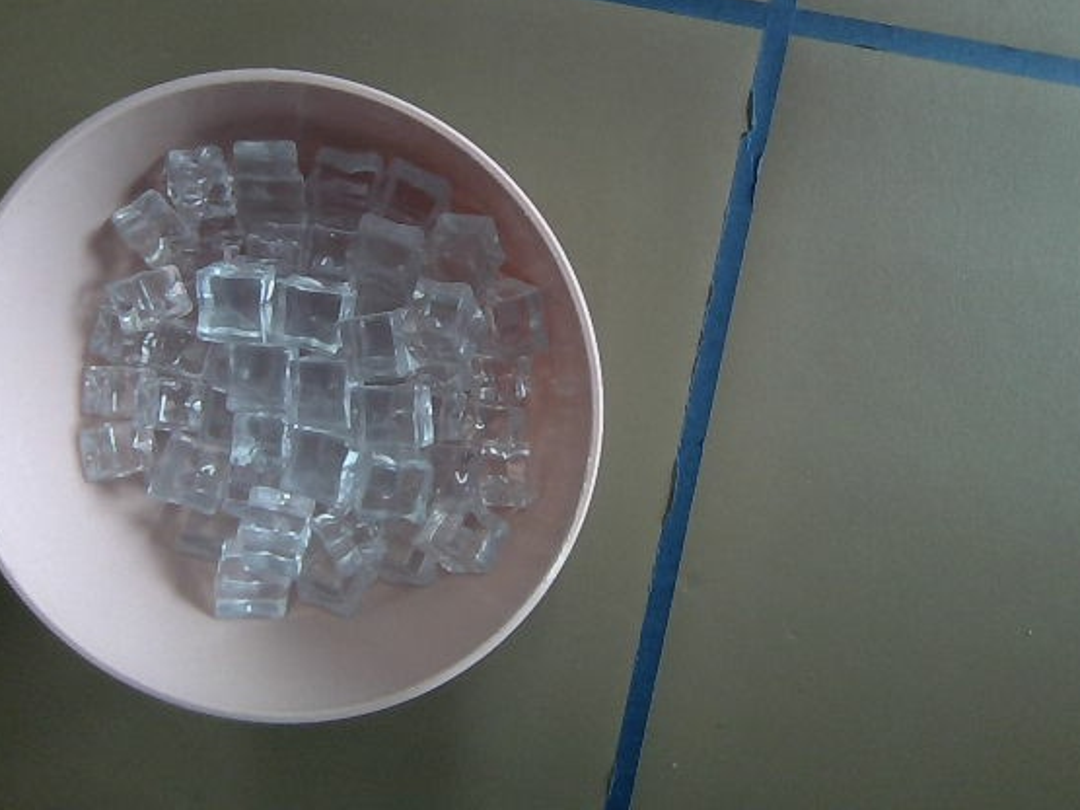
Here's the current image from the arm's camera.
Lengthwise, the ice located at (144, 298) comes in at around 0.027 m.
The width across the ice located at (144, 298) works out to 0.019 m.
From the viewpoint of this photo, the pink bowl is 0.309 m away.
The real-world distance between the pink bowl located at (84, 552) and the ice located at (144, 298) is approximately 0.089 m.
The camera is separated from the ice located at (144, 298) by 0.314 m.
